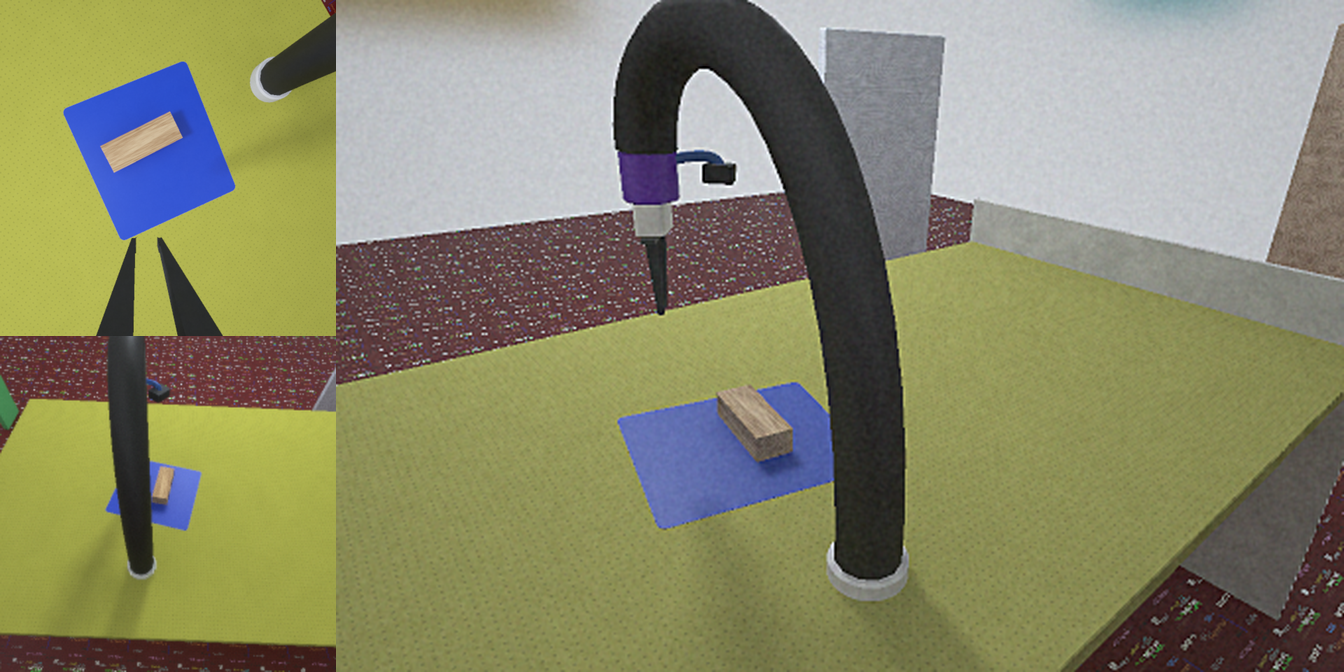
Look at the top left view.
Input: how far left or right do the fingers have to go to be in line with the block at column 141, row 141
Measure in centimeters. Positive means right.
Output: -0.1
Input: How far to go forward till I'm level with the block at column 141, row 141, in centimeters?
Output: 15.6
